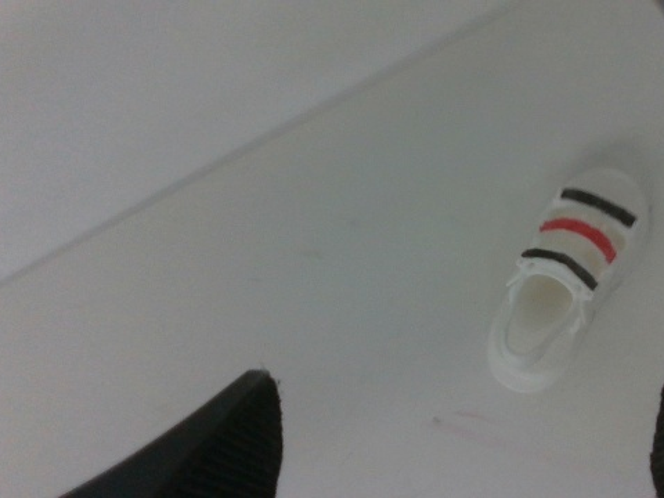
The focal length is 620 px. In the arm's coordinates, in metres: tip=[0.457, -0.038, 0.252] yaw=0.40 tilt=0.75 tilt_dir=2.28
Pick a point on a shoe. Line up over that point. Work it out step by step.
Shoe: pixel (570, 289)
Spot straight below the gripper: (566, 463)
Gap right in the image ≈ 0.012 m
Gap up in the image ≈ 0.080 m
Image right, in the arm's axes = (cos(yaw), sin(yaw)) = (cos(0.40), sin(0.40)) = (0.921, 0.389)
Image up, in the arm's axes = (-sin(yaw), cos(yaw)) = (-0.389, 0.921)
Move = gap right × image right + gap up × image up = 0.012 × (0.921, 0.389) + 0.080 × (-0.389, 0.921) = (-0.020, 0.078) m
Target = tip + move = (0.457, -0.038) + (-0.020, 0.078) = (0.437, 0.040) m
Length of the move = √((-0.020)² + 0.078²) = 0.081 m
Lined up to begin with (within 0.02 m)? 0.081 ≥ 0.02, so no
